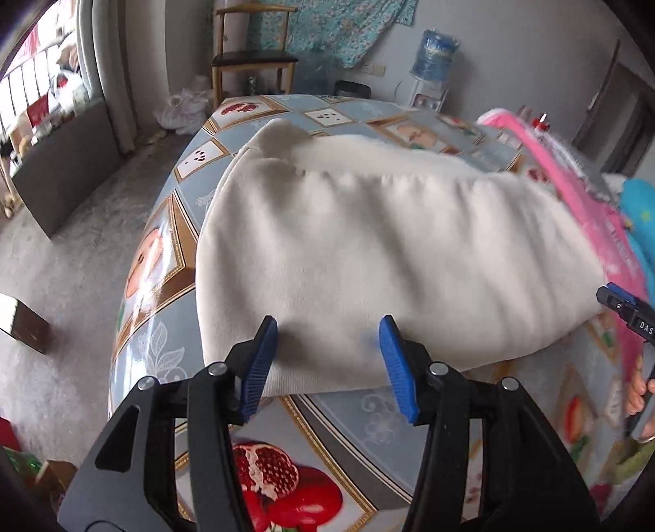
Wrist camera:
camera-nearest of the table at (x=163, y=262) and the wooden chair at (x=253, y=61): table
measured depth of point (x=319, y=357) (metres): 0.119
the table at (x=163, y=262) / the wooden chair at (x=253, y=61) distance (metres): 1.120
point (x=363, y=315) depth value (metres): 0.133
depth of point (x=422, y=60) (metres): 1.201
